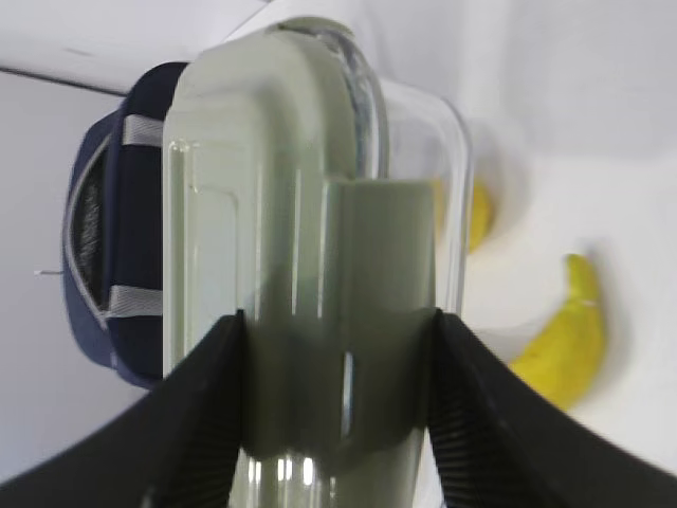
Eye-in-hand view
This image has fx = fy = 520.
depth at the surface at (x=586, y=441) (metres):
0.070
depth at the surface at (x=425, y=61) (metres):
0.411
depth at the surface at (x=123, y=209) (metres):
0.328
depth at the surface at (x=541, y=39) (metres):
0.322
depth at the surface at (x=498, y=302) (metres):
0.332
